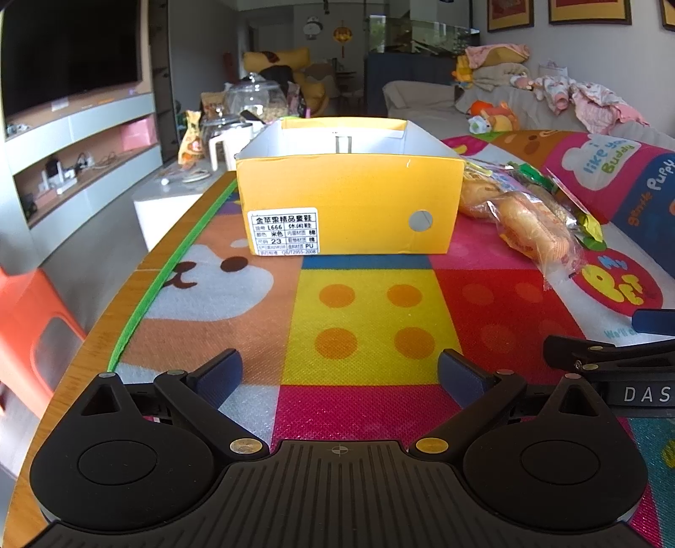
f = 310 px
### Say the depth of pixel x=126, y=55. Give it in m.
1.652 m

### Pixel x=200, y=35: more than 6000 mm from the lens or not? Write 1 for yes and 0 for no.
0

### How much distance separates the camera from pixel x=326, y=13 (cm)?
416.5 cm

